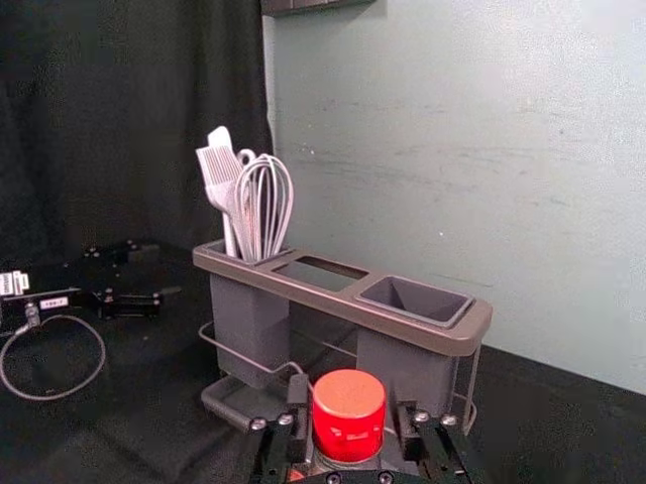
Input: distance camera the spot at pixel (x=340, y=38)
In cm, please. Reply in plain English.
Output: Along the camera's viewing axis, the spot at pixel (x=340, y=38) is 79.4 centimetres out.
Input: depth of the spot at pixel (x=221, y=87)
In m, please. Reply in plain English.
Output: The camera sees the spot at pixel (x=221, y=87) at a depth of 0.849 metres.
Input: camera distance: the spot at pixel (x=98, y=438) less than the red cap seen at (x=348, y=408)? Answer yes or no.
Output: no
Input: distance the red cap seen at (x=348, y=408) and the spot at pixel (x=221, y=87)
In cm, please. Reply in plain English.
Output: Going straight from the red cap seen at (x=348, y=408) to the spot at pixel (x=221, y=87) covers 83.6 centimetres.
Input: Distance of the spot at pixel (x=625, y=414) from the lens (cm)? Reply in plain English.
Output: The camera sees the spot at pixel (x=625, y=414) at a depth of 37.9 centimetres.
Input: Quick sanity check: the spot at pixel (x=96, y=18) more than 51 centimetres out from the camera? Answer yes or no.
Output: yes
